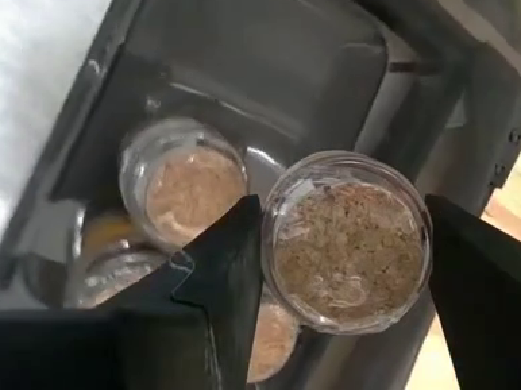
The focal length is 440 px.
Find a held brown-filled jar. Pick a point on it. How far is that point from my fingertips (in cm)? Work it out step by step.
Where the fingertips would meet: pixel (352, 221), depth ≈ 10.9 cm
Held brown-filled jar: pixel (346, 258), depth ≈ 8.8 cm
Forward = object depth - fingertip depth = 8.8 - 10.9 = -2.1 cm
Right of the fingertips ≈ -0.3 cm
Down from the fingertips ≈ 0.4 cm
Total distance = sqrt(forward^2 + right^2 + down^2) = sqrt((-2.1)^2 + (-0.3)^2 + 0.4^2) = 2.2 cm
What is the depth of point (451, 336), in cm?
8.7
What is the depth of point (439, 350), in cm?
27.4
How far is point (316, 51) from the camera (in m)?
0.215
